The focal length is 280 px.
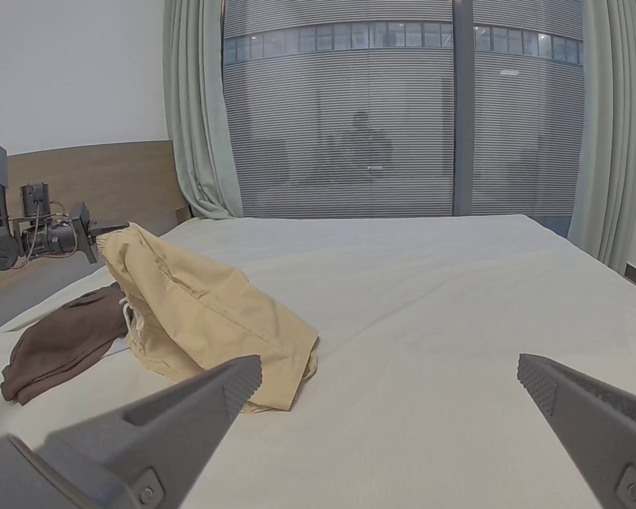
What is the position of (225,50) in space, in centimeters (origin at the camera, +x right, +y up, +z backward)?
(-62.0, 117.1, -141.1)

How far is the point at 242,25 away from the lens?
1.335 metres

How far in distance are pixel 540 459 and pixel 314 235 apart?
3.526 feet

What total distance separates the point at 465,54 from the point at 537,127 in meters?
0.563

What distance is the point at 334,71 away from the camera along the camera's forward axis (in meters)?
1.340

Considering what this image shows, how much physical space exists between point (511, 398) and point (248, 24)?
1.985 m

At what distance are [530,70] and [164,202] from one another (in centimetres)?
209.9

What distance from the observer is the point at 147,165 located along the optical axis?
1322 mm

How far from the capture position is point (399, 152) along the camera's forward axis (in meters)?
1.428

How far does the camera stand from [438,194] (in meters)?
1.461

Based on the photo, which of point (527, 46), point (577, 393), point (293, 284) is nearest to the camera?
point (577, 393)

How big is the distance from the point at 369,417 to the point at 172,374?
0.385 meters

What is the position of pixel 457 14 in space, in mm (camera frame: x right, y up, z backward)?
(666, 1259, -1004)

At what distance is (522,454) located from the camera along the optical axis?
265 mm

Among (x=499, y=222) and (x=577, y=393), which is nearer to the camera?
(x=577, y=393)

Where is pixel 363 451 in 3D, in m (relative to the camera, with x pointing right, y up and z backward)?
(0.049, -0.275, -0.347)

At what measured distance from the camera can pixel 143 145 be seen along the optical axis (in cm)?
128.6

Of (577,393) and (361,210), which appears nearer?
(577,393)

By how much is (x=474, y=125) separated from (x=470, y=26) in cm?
52.7

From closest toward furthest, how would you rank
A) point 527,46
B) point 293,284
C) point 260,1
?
1. point 293,284
2. point 527,46
3. point 260,1

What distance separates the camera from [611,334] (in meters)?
0.368

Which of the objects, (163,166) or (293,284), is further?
(163,166)

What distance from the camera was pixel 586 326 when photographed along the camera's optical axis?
419mm
